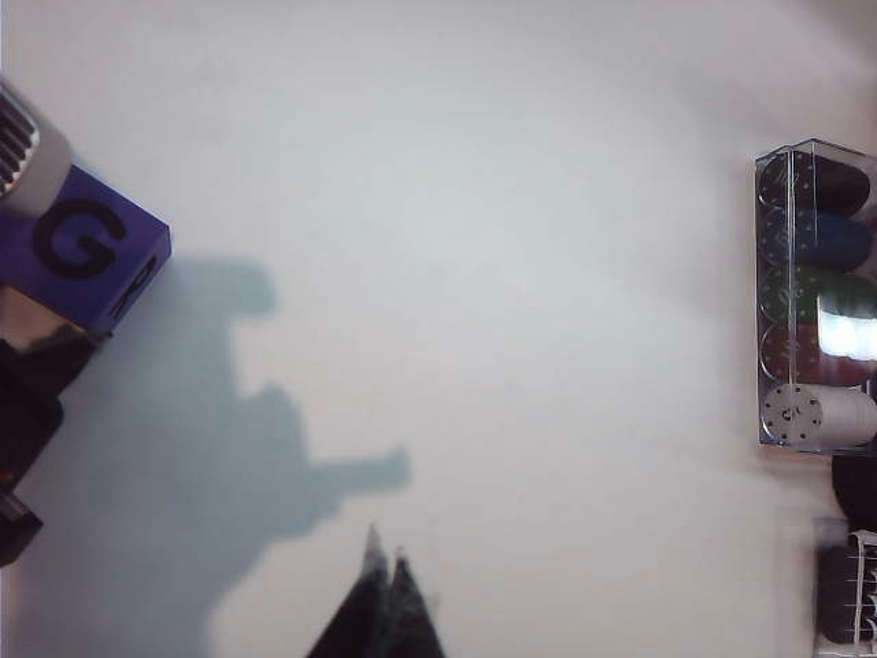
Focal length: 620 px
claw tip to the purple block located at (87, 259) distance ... 8 inches
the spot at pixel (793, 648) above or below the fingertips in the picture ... below
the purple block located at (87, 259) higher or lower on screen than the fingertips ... higher
